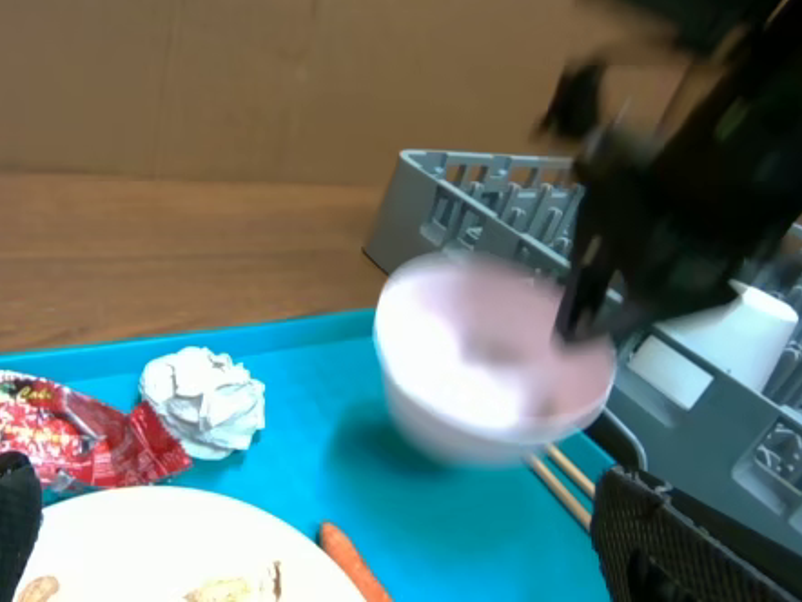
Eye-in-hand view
Best lateral move for the gripper to clear the bowl at (494, 390): left.
to line up with the gripper, the teal tray at (463, 532) should go in the frame to the left.
The teal tray at (463, 532) is the target; the vertical direction the bowl at (494, 390) needs to travel in the image is down.
